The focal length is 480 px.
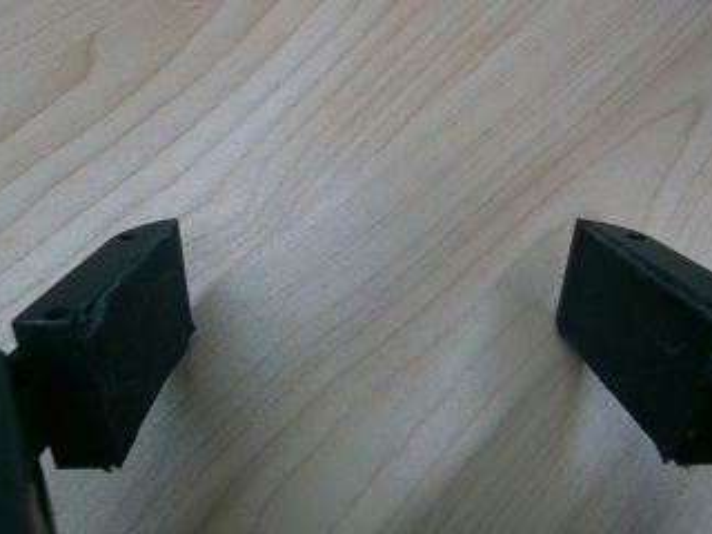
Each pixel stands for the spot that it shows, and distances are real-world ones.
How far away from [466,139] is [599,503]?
0.293 ft

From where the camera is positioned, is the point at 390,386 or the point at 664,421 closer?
the point at 664,421

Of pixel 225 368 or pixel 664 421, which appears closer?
pixel 664 421

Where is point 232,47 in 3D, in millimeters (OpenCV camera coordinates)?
(-36, -64, 139)

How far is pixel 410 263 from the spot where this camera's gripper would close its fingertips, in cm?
1.3

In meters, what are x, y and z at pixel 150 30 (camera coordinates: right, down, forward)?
(-0.061, -0.070, 0.141)

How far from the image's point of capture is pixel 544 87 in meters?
0.14

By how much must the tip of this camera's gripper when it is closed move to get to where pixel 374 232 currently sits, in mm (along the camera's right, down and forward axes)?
(2, -4, 9)

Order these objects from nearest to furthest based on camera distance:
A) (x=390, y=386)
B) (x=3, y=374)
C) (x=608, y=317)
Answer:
1. (x=3, y=374)
2. (x=608, y=317)
3. (x=390, y=386)

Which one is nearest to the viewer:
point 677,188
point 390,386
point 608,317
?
point 608,317

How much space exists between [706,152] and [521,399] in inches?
3.45

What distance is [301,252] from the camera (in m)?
0.11

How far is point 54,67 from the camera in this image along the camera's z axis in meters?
0.13

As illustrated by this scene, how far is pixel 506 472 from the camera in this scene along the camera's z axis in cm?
9.6

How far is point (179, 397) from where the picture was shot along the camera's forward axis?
10.0 centimetres

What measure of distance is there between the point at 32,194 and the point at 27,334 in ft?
0.24

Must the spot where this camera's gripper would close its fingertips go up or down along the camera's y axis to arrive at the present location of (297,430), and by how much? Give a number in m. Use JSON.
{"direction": "down", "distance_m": 0.038}

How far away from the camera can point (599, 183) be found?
0.12m

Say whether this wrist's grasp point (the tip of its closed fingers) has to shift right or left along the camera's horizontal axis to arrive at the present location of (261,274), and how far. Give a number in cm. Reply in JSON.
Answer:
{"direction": "left", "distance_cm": 2.4}

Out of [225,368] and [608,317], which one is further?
[225,368]

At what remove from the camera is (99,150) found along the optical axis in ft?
0.41

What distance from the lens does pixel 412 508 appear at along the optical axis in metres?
0.09

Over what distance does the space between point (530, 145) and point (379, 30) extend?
0.06 metres

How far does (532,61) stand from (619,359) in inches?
3.82

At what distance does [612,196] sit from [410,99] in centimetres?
5.9

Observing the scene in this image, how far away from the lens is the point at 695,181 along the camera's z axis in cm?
12.7

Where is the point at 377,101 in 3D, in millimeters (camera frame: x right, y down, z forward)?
(6, -46, 133)
